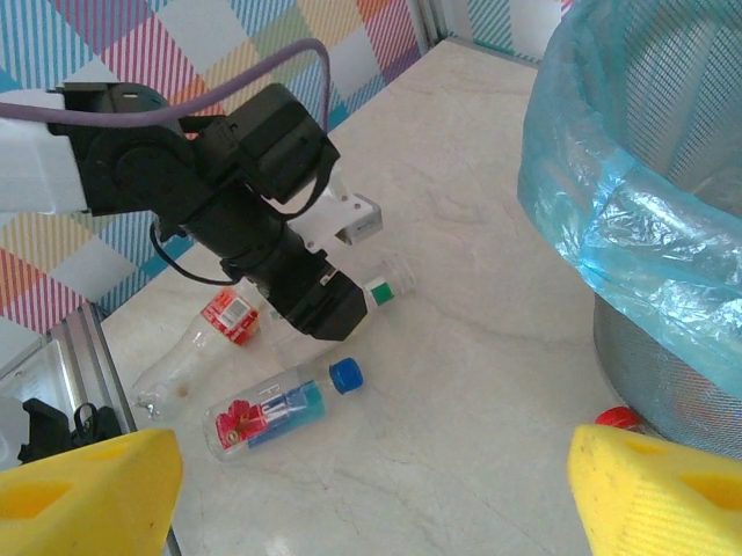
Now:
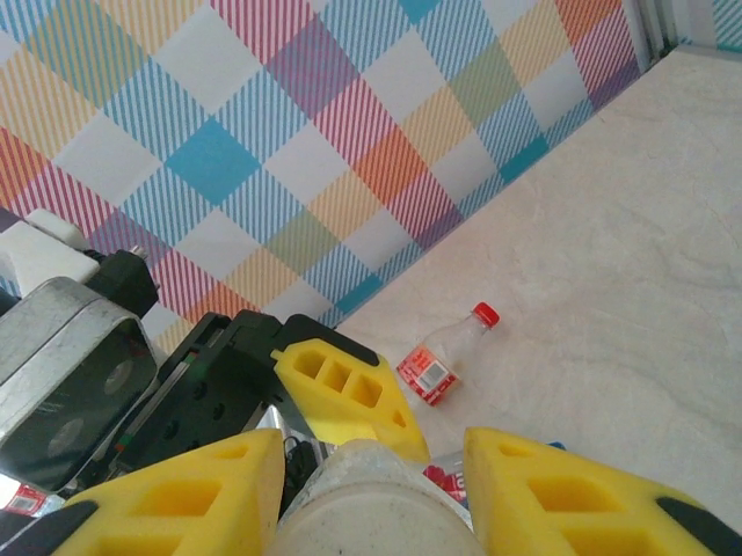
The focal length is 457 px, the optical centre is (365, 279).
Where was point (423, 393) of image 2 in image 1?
[226, 330]
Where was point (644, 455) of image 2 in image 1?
[417, 358]
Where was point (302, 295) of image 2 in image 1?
[98, 258]
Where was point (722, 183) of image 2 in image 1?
[474, 144]
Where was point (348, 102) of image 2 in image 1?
[142, 42]
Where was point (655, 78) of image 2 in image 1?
[430, 60]
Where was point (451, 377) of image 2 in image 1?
[253, 312]
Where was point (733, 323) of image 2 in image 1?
[479, 248]
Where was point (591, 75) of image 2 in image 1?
[382, 53]
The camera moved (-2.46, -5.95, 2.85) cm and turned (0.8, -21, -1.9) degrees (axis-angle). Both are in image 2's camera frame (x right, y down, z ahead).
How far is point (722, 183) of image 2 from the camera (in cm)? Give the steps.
Match in image 1: (474, 144)
Lens distortion: small
With the camera's turn undone = (474, 144) rotated by (-0.8, 21, 1.9) degrees = (683, 135)
Disparity in y = 135 - 183 = -48 px
Pixels from centre = 135 - 279 = -144 px
Depth = (focal length · move down - pixels from centre · move ahead) / disparity = (457 · (-5.95) - (-144) · 2.85) / (-48) = (-2719.15 - (-410.4)) / (-48) = -2308.75 / (-48) = 48.1 cm
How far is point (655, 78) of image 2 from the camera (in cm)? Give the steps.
Match in image 1: (430, 60)
Lens distortion: small
With the camera's turn undone = (430, 60) rotated by (-0.8, 21, 1.9) degrees = (627, 44)
Disparity in y = 44 - 78 = -34 px
Pixels from centre = 44 - 279 = -235 px
Depth = (focal length · move down - pixels from centre · move ahead) / disparity = (457 · (-5.95) - (-235) · 2.85) / (-34) = (-2719.15 - (-669.75)) / (-34) = -2049.4 / (-34) = 60.3 cm
